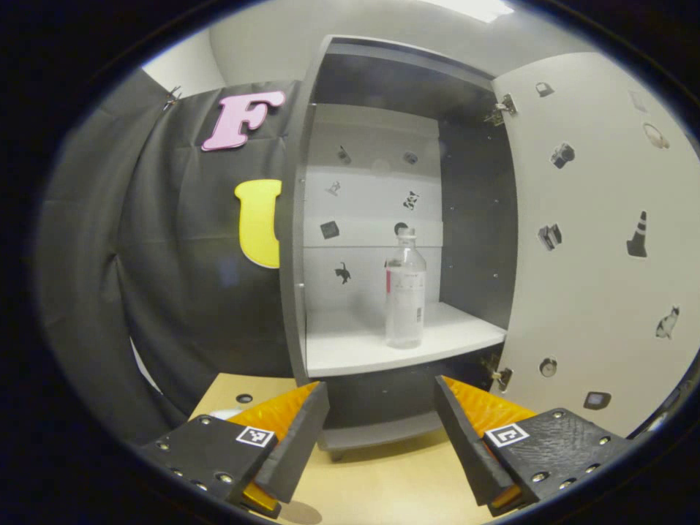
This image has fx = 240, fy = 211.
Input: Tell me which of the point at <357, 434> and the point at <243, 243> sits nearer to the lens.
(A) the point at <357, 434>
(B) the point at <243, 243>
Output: A
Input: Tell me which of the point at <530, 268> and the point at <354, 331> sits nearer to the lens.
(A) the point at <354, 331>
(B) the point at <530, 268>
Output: B
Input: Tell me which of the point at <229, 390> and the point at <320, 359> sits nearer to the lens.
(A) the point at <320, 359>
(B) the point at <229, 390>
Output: A
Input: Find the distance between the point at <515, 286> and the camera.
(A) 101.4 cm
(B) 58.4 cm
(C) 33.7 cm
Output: C
